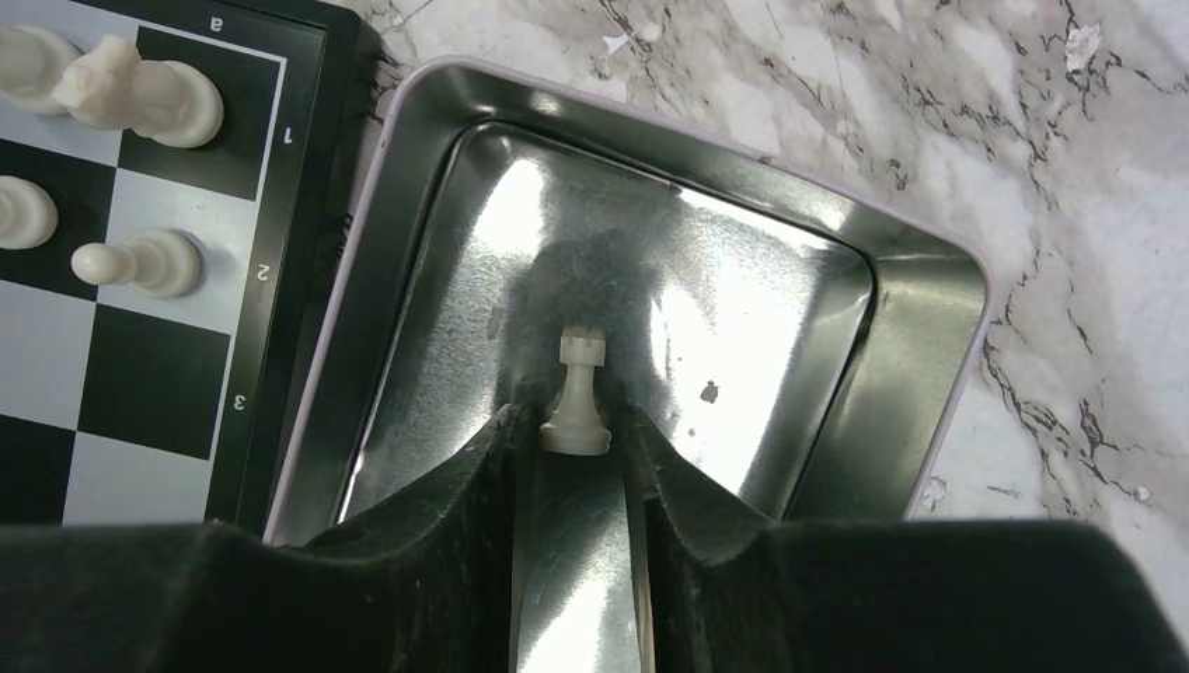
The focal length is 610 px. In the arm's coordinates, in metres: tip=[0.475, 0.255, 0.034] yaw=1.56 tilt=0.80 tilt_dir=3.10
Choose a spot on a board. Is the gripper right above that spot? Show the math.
Board: at (146, 382)
Spot straight below the gripper: (576, 417)
Gap right in the image ≈ -0.102 m
Gap up in the image ≈ 0.011 m
Image right, in the arm's axes = (cos(yaw), sin(yaw)) = (cos(1.56), sin(1.56)) = (0.011, 1.000)
Image up, in the arm's axes = (-sin(yaw), cos(yaw)) = (-1.000, 0.011)
Move = gap right × image right + gap up × image up = -0.102 × (0.011, 1.000) + 0.011 × (-1.000, 0.011) = (-0.012, -0.102) m
Goal = tip + move = (0.475, 0.255) + (-0.012, -0.102) = (0.463, 0.153) m
Distance to move = √((-0.012)² + (-0.102)²) = 0.103 m
Lined up (within 0.02 m)? 0.103 ≥ 0.02, so no
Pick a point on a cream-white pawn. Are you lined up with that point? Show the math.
Cream-white pawn: at (154, 262)
Spot straight below the gripper: (576, 417)
Gap right in the image ≈ -0.091 m
Gap up in the image ≈ 0.038 m
Image right, in the arm's axes = (cos(yaw), sin(yaw)) = (cos(1.56), sin(1.56)) = (0.011, 1.000)
Image up, in the arm's axes = (-sin(yaw), cos(yaw)) = (-1.000, 0.011)
Move = gap right × image right + gap up × image up = -0.091 × (0.011, 1.000) + 0.038 × (-1.000, 0.011) = (-0.039, -0.091) m
Goal = tip + move = (0.475, 0.255) + (-0.039, -0.091) = (0.436, 0.164) m
Distance to move = √((-0.039)² + (-0.091)²) = 0.099 m
Lined up (within 0.02 m)? 0.099 ≥ 0.02, so no
